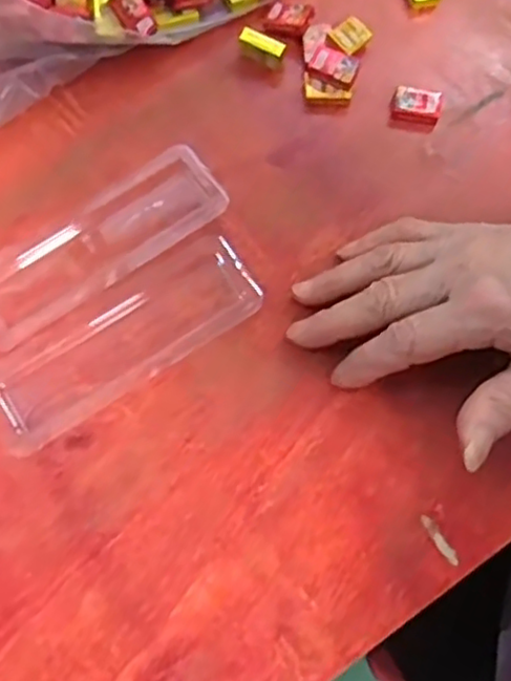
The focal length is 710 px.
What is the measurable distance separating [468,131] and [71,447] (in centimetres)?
26.4

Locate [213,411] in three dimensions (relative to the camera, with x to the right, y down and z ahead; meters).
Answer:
(-0.020, 0.034, 0.341)

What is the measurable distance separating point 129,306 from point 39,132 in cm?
11.3

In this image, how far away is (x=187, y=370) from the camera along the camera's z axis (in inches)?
13.61

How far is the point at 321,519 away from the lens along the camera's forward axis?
13.05 inches

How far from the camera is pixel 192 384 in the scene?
1.131 ft

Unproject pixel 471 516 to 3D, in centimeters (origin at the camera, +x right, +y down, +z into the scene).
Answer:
(9.9, 8.0, 33.2)

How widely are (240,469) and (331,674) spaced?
93 millimetres

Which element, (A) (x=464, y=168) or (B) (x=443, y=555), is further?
(A) (x=464, y=168)

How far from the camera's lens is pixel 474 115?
0.382 metres

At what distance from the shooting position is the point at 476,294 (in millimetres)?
297

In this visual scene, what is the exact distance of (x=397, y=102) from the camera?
1.239ft

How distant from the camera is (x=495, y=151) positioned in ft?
1.235

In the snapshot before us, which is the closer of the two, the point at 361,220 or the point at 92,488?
the point at 92,488

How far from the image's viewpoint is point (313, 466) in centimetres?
33.6

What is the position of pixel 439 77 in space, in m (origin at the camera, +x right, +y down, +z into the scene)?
(0.102, -0.146, 0.382)

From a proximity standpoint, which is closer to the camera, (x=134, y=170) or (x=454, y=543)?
(x=454, y=543)

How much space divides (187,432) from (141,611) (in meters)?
0.079

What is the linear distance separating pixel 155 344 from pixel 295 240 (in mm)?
89

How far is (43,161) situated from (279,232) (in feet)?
0.433

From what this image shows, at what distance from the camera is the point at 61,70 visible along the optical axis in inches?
14.70
